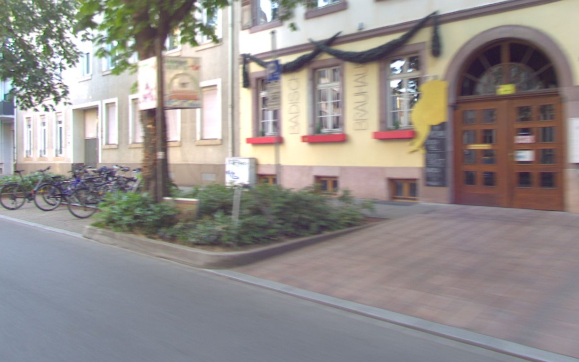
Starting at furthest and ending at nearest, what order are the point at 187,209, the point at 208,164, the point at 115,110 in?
the point at 115,110 → the point at 208,164 → the point at 187,209

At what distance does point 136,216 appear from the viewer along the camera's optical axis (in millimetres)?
7800

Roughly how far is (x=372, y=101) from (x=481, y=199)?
360 centimetres

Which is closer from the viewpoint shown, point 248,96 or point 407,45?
point 407,45

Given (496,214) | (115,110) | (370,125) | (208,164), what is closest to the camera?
(496,214)

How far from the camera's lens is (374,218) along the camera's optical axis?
9519 millimetres

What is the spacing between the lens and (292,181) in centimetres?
1415

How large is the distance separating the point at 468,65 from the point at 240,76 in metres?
7.75

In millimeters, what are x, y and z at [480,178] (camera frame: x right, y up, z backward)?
(5257, 76, -12763)

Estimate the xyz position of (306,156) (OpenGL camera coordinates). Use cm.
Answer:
(50, 72, -1377)

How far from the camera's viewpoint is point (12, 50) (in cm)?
1570

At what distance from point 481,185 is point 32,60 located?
49.7 feet

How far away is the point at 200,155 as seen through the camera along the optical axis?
1733cm

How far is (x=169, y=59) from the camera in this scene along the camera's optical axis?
7.98 m

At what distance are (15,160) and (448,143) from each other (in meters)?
29.6

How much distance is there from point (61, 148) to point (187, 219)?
2233 centimetres

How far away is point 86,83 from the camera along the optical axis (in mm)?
23659

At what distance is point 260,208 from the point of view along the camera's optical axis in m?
8.20

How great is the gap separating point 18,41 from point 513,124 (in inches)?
656

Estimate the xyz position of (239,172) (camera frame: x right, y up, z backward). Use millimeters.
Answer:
(-1605, 281, -15273)

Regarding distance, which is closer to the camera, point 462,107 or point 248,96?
point 462,107

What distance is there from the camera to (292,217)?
7.78 metres

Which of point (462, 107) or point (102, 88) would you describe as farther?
point (102, 88)
